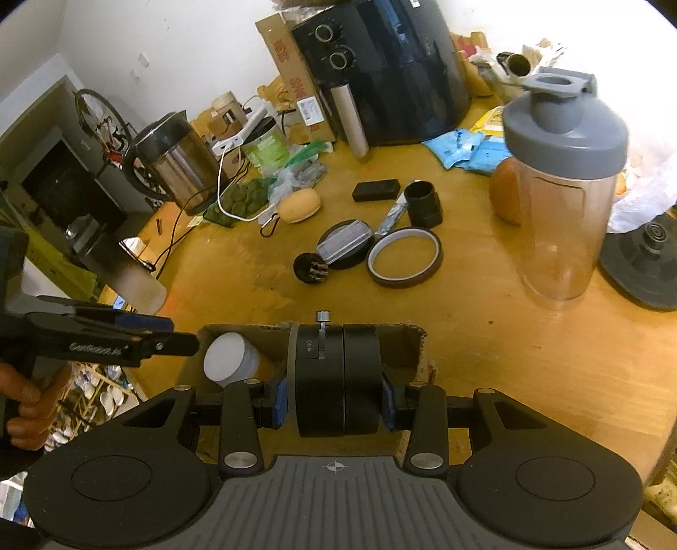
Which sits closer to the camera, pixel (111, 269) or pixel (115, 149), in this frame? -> pixel (111, 269)
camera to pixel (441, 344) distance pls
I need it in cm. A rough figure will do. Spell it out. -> twenty-eight centimetres
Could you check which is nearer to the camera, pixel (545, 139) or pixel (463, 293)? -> pixel (545, 139)
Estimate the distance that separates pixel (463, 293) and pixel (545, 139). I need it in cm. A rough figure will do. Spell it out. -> nineteen centimetres
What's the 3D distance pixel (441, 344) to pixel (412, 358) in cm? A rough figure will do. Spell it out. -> five centimetres
